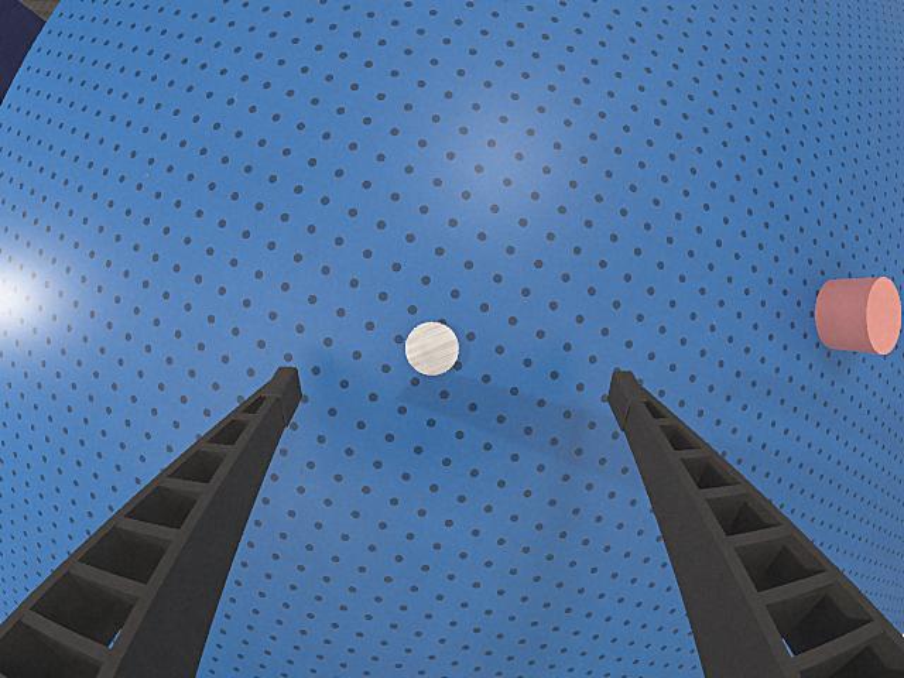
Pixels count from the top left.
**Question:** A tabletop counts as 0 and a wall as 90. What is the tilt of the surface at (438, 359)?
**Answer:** 0 degrees.

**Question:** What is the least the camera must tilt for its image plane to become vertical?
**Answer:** 85 degrees.

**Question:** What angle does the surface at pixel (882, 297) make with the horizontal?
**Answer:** 0 degrees.

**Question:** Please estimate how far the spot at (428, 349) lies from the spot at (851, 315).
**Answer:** 19.6 centimetres.

